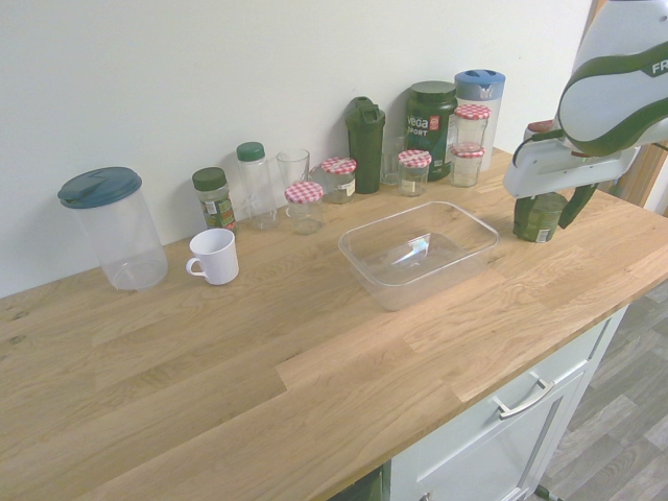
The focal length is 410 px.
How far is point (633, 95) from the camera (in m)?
0.382
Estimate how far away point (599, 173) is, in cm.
61.6
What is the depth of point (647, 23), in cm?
44.4
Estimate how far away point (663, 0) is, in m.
0.438
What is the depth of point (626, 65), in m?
0.385
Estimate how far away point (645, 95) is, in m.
0.374
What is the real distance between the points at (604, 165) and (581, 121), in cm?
23.1
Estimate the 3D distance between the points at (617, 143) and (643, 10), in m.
0.161
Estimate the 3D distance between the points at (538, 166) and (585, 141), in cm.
14.4
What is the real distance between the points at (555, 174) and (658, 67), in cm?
24.5
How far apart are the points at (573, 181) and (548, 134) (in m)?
0.100
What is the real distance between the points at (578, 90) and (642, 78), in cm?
6.0
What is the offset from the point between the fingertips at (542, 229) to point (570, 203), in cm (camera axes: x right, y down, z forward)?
3.6, -4.2, -2.2
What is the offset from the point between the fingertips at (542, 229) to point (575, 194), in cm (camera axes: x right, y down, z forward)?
3.6, -5.4, -3.6
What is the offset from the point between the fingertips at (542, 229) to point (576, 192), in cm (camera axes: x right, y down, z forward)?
3.6, -5.7, -3.9
